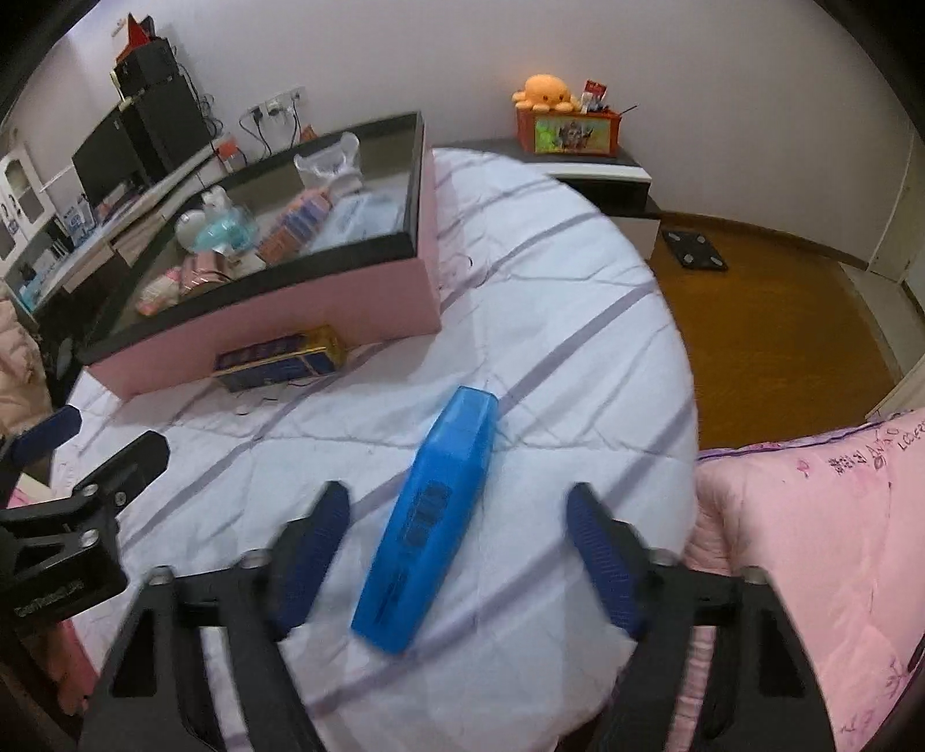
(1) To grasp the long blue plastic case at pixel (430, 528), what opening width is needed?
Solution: 1.0 in.
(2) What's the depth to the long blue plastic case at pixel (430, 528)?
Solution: 4.5 in.
